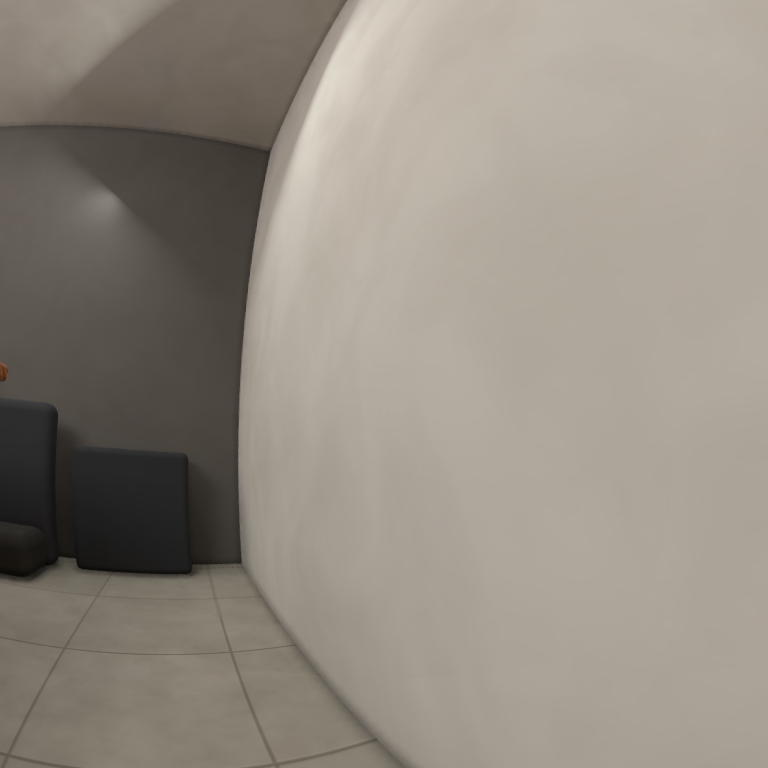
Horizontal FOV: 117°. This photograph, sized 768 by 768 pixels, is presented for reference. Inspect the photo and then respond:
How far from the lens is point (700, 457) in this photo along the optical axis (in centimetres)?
16.5

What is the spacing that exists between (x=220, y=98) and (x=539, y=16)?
2.271 meters

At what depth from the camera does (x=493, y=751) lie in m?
0.245

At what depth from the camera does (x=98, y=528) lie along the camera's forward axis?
1.174 m

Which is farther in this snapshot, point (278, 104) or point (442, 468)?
point (278, 104)

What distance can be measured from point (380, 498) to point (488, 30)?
0.676 metres

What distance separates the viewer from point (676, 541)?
0.169 metres

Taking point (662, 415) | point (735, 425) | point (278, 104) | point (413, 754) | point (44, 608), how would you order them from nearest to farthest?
1. point (735, 425)
2. point (662, 415)
3. point (413, 754)
4. point (44, 608)
5. point (278, 104)

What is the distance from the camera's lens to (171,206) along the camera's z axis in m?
1.797

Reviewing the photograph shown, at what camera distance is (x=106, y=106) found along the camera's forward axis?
1450 mm

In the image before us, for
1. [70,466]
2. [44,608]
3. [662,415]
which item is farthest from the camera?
[70,466]

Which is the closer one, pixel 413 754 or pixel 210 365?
pixel 413 754

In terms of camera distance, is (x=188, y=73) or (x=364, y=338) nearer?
(x=364, y=338)

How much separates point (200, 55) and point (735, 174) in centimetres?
241.9

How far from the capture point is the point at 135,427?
152.3 centimetres

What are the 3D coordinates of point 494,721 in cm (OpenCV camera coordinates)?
(11.1, 34.0, 25.7)

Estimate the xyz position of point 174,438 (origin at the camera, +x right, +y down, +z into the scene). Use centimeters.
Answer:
(-101.7, 26.5, 161.3)

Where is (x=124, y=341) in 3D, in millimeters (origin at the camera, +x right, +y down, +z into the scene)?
(-1303, -213, 1564)

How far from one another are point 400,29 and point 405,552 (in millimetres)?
1019

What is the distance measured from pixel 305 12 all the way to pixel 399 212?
1.814 metres

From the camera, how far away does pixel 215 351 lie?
5.917 feet

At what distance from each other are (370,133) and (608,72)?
0.548 metres

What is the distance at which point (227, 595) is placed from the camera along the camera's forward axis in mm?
1155
